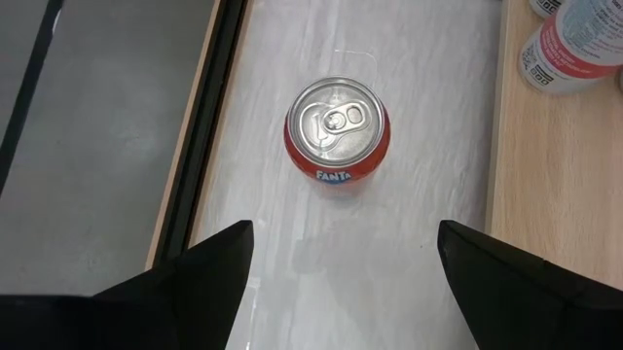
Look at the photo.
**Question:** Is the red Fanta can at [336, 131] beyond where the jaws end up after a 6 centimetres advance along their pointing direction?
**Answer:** yes

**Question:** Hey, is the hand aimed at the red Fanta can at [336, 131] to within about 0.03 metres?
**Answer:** yes

